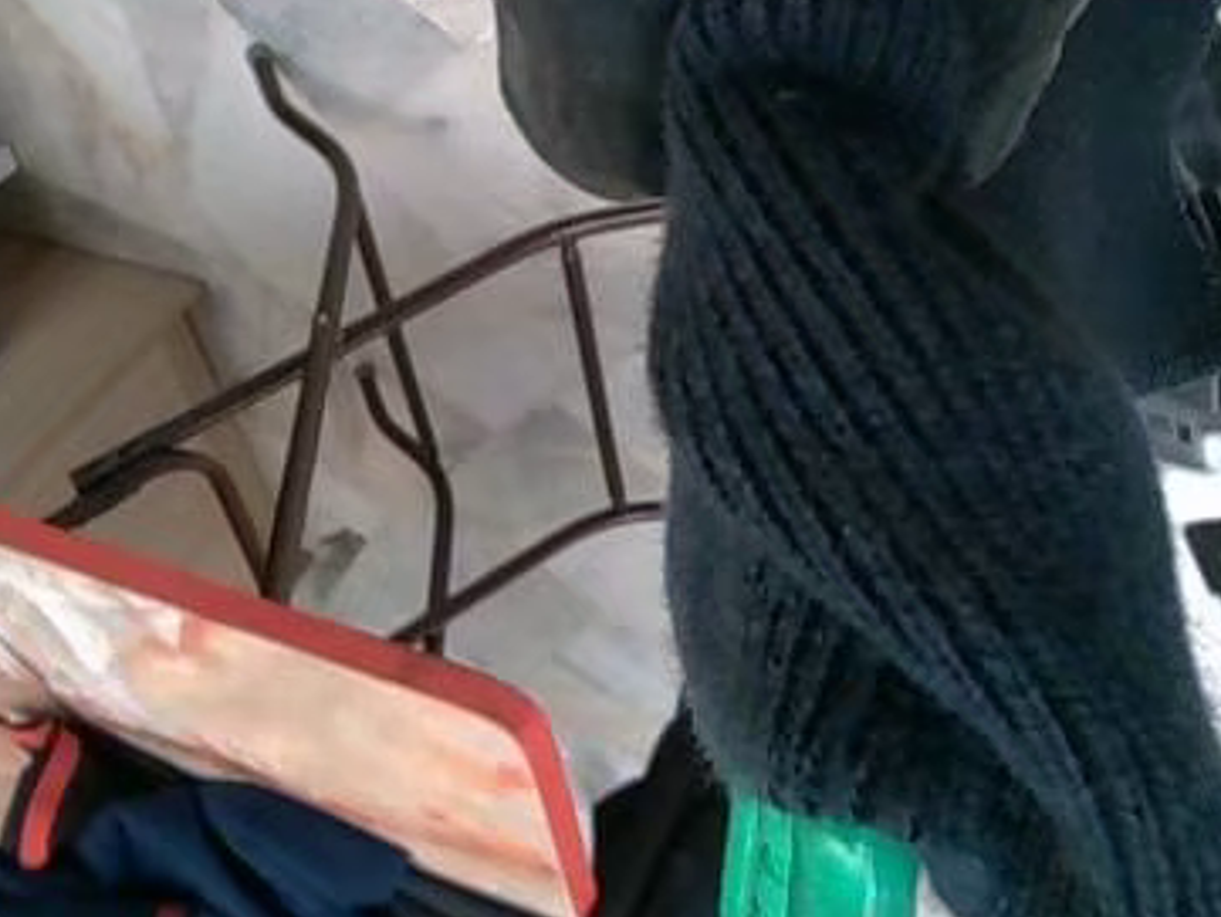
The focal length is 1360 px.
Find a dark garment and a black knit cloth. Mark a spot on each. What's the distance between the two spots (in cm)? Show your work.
Dark garment: at (143, 871), depth ≈ 77.7 cm
Black knit cloth: at (918, 536), depth ≈ 5.5 cm
Difference across the image ≈ 45.1 cm
Depth difference = 77.7 - 5.5 = 72.2 cm
Straight-line distance = sqrt(difference across the image^2 + depth difference^2) = sqrt(45.1^2 + 72.2^2) = 85.1 cm
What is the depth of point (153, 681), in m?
0.736
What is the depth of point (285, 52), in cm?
137.0
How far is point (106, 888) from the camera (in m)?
0.776
